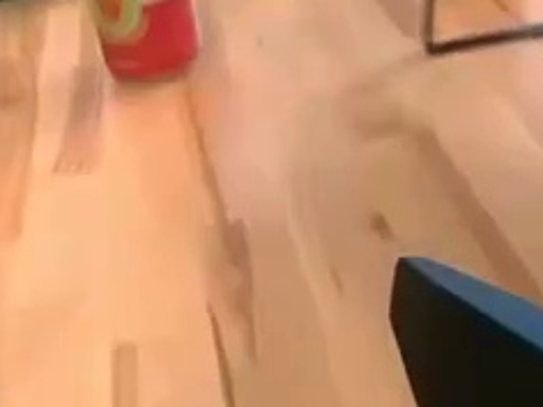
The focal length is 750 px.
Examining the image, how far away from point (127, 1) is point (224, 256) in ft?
0.60

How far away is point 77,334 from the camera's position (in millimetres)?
320

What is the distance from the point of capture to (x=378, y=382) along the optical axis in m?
0.29

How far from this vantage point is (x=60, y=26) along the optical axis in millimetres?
563

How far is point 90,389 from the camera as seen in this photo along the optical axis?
297mm

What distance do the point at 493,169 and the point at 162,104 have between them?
19.3 cm

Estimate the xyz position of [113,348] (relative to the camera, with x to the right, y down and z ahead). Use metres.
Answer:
(-0.067, 0.061, 0.312)

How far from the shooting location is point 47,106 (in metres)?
0.47

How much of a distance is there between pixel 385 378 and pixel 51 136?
0.830 ft

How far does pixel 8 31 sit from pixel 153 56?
0.567 feet

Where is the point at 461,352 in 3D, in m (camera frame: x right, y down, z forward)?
(0.022, 0.018, 0.096)

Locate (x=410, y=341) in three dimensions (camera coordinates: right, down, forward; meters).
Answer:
(0.018, 0.019, 0.108)

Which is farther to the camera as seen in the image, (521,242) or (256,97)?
(256,97)

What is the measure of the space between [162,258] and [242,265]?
39mm

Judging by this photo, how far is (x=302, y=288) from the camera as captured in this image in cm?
33.2

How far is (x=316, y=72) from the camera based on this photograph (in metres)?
0.47

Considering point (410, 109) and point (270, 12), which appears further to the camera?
point (270, 12)

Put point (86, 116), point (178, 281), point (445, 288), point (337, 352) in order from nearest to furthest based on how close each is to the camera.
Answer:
point (445, 288), point (337, 352), point (178, 281), point (86, 116)

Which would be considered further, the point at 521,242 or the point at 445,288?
the point at 521,242

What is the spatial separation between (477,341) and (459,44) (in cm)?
40.9

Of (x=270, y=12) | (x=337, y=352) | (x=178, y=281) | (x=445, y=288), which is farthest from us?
(x=270, y=12)

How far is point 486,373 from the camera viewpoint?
91 mm

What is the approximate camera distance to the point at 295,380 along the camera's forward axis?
29.5 centimetres
